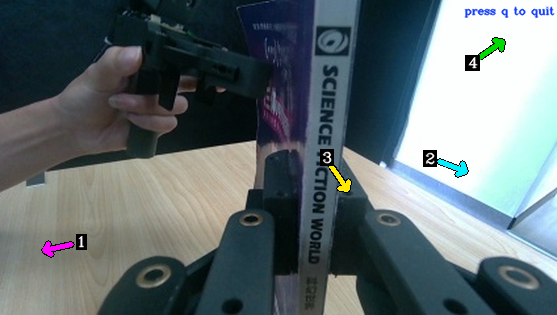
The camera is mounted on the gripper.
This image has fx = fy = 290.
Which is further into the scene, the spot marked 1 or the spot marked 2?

spot marked 2

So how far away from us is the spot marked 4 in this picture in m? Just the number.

1.37

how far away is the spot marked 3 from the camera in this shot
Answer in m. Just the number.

0.08

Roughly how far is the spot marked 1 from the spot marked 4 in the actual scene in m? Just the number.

1.83

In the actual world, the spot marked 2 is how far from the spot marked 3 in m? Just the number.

1.87

